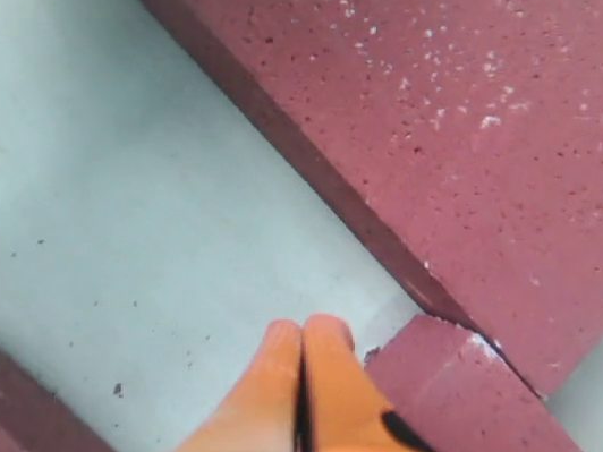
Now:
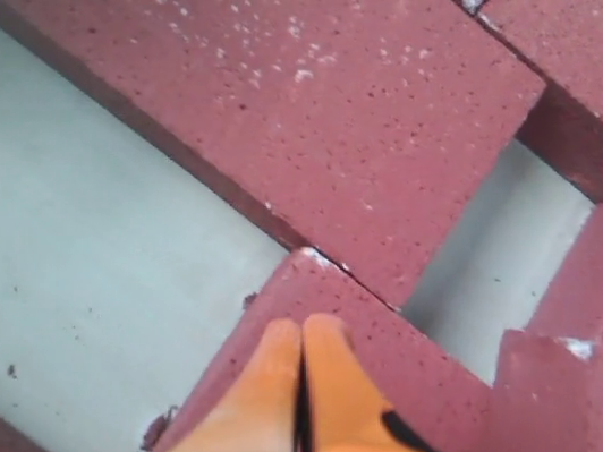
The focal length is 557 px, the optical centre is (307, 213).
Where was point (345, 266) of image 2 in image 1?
[497, 344]
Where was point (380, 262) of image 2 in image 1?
[537, 347]
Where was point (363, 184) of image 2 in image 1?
[533, 256]
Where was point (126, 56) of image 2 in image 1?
[303, 74]
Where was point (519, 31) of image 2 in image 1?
out of view
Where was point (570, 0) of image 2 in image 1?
out of view
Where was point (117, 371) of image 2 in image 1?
hidden
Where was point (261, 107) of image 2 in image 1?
[438, 152]
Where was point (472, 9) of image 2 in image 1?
out of view
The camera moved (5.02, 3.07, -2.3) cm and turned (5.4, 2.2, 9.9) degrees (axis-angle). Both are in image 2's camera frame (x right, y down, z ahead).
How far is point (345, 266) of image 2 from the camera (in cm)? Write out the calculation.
In image 1: (497, 344)
Lens distortion: small
Corrected for the turn = (497, 344) rotated by (-5.4, -2.2, -9.9) degrees = (502, 365)
Parallax in x = 502 - 345 = 157 px
Pixels from centre = 502 - 307 = 195 px
Depth = (focal length * move right - pixels from centre * move ahead) / parallax = (557 * 5.02 - 195 * (-2.3)) / 157 = (2796.14 - (-448.5)) / 157 = 3244.64 / 157 = 20.7 cm
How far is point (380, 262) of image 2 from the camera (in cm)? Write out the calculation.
In image 1: (537, 347)
Lens distortion: small
Corrected for the turn = (537, 347) rotated by (-5.4, -2.2, -9.9) degrees = (542, 360)
Parallax in x = 542 - 380 = 162 px
Pixels from centre = 542 - 307 = 235 px
Depth = (focal length * move right - pixels from centre * move ahead) / parallax = (557 * 5.02 - 235 * (-2.3)) / 162 = (2796.14 - (-540.5)) / 162 = 3336.64 / 162 = 20.6 cm
